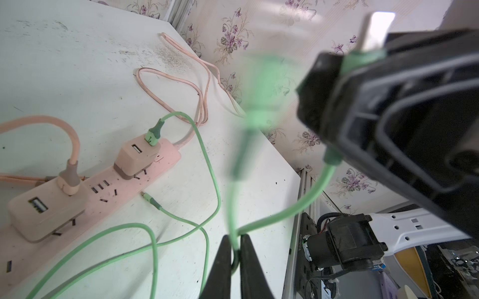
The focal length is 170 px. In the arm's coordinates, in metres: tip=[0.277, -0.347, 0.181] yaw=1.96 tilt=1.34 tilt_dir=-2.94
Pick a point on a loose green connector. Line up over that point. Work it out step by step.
Loose green connector: at (150, 200)
Spot straight below the gripper: (145, 288)
Error right in the picture ≈ -0.029 m, after correcting for the viewing angle (in raw pixels, the point is right of the landing spot)
Error up in the picture ≈ 0.090 m
Picture right, in the arm's axes = (cos(yaw), sin(yaw)) = (cos(1.96), sin(1.96)) = (-0.379, 0.925)
Picture up, in the arm's axes = (-sin(yaw), cos(yaw)) = (-0.925, -0.379)
Move = error right · picture right + error up · picture up = -0.029 · (-0.379, 0.925) + 0.090 · (-0.925, -0.379) = (-0.072, -0.061) m
New position = tip + move = (0.277, -0.347) + (-0.072, -0.061) = (0.205, -0.408) m
Distance to move = √((-0.072)² + (-0.061)²) = 0.094 m
Lined up before the move (within 0.02 m)? 0.094 ≥ 0.02, so no
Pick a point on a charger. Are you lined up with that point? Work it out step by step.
Charger: at (134, 158)
Spot straight below the gripper: (145, 288)
Error right in the picture ≈ -0.069 m
Error up in the picture ≈ 0.093 m
Picture right, in the arm's axes = (cos(yaw), sin(yaw)) = (cos(1.96), sin(1.96)) = (-0.379, 0.925)
Picture up, in the arm's axes = (-sin(yaw), cos(yaw)) = (-0.925, -0.379)
Move = error right · picture right + error up · picture up = -0.069 · (-0.379, 0.925) + 0.093 · (-0.925, -0.379) = (-0.060, -0.099) m
New position = tip + move = (0.277, -0.347) + (-0.060, -0.099) = (0.217, -0.446) m
Distance to move = √((-0.060)² + (-0.099)²) = 0.116 m
Lined up (within 0.02 m)? 0.116 ≥ 0.02, so no
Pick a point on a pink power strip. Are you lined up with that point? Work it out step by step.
Pink power strip: at (103, 196)
Spot straight below the gripper: (145, 288)
Error right in the picture ≈ -0.079 m
Error up in the picture ≈ 0.066 m
Picture right, in the arm's axes = (cos(yaw), sin(yaw)) = (cos(1.96), sin(1.96)) = (-0.379, 0.925)
Picture up, in the arm's axes = (-sin(yaw), cos(yaw)) = (-0.925, -0.379)
Move = error right · picture right + error up · picture up = -0.079 · (-0.379, 0.925) + 0.066 · (-0.925, -0.379) = (-0.031, -0.098) m
New position = tip + move = (0.277, -0.347) + (-0.031, -0.098) = (0.246, -0.445) m
Distance to move = √((-0.031)² + (-0.098)²) = 0.103 m
Lined up (within 0.02 m)? 0.103 ≥ 0.02, so no
